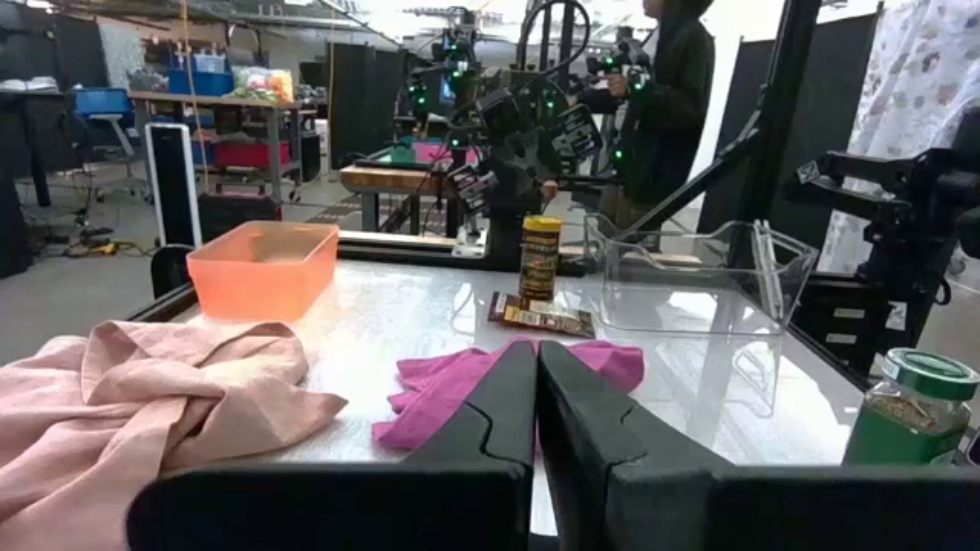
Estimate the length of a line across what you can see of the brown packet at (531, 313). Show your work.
Real span ≈ 12.4 cm
Edges: (490, 306), (592, 325)
Span in pixels = √((592 - 490)² + (325 - 306)²) = 104 px
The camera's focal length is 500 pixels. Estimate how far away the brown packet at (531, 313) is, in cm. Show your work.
Depth = focal length · real span / span in pixels = 500 · 12.4 / 104 = 59.6 cm
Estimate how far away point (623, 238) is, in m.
0.73
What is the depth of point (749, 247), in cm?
72.3
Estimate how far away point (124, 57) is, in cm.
404.6
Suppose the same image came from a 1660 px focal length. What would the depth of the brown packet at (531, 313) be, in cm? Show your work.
Depth = focal length · real span / span in pixels = 1660 · 12.4 / 104 = 197.9 cm
